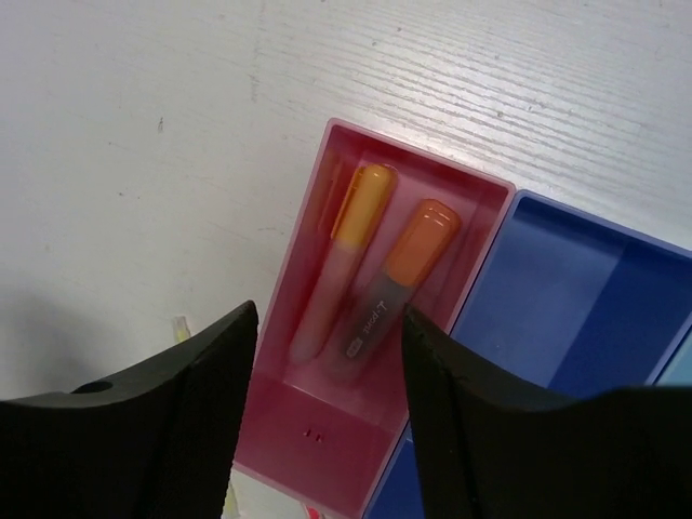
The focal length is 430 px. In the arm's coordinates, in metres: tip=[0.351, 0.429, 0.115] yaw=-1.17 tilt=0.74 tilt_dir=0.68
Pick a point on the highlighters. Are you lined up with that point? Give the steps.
Highlighters: at (349, 255)
Where the gripper would land if it went straight down: (374, 267)
Offset right in the picture ≈ -0.011 m
Offset up in the picture ≈ 0.009 m
Picture right, in the arm's axes = (cos(yaw), sin(yaw)) = (cos(-1.17), sin(-1.17)) = (0.390, -0.921)
Picture up, in the arm's axes = (-sin(yaw), cos(yaw)) = (0.921, 0.390)
Move = offset right * picture right + offset up * picture up = -0.011 * (0.390, -0.921) + 0.009 * (0.921, 0.390) = (0.004, 0.014) m
Goal = tip + move = (0.351, 0.429) + (0.004, 0.014) = (0.355, 0.443) m
Length of the move = sqrt(0.004^2 + 0.014^2) = 0.015 m
Lined up (within 0.02 m)? 0.015 < 0.02, so yes
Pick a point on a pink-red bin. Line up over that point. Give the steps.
Pink-red bin: at (294, 276)
Where the gripper would land if it went straight down: (374, 267)
Offset right in the picture ≈ -0.029 m
Offset up in the picture ≈ 0.004 m
Picture right, in the arm's axes = (cos(yaw), sin(yaw)) = (cos(-1.17), sin(-1.17)) = (0.390, -0.921)
Picture up, in the arm's axes = (-sin(yaw), cos(yaw)) = (0.921, 0.390)
Move = offset right * picture right + offset up * picture up = -0.029 * (0.390, -0.921) + 0.004 * (0.921, 0.390) = (-0.008, 0.028) m
Goal = tip + move = (0.351, 0.429) + (-0.008, 0.028) = (0.343, 0.457) m
Length of the move = sqrt((-0.008)^2 + 0.028^2) = 0.029 m
Lined up already (within 0.02 m)? 0.029 >= 0.02, so no
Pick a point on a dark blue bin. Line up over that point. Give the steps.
Dark blue bin: at (562, 281)
Where the gripper would land if it went straight down: (374, 267)
Offset right in the picture ≈ 0.098 m
Offset up in the picture ≈ -0.004 m
Picture right, in the arm's axes = (cos(yaw), sin(yaw)) = (cos(-1.17), sin(-1.17)) = (0.390, -0.921)
Picture up, in the arm's axes = (-sin(yaw), cos(yaw)) = (0.921, 0.390)
Move = offset right * picture right + offset up * picture up = 0.098 * (0.390, -0.921) + (-0.004) * (0.921, 0.390) = (0.035, -0.092) m
Goal = tip + move = (0.351, 0.429) + (0.035, -0.092) = (0.386, 0.337) m
Length of the move = sqrt(0.035^2 + (-0.092)^2) = 0.098 m
Lined up already (within 0.02 m)? 0.098 >= 0.02, so no
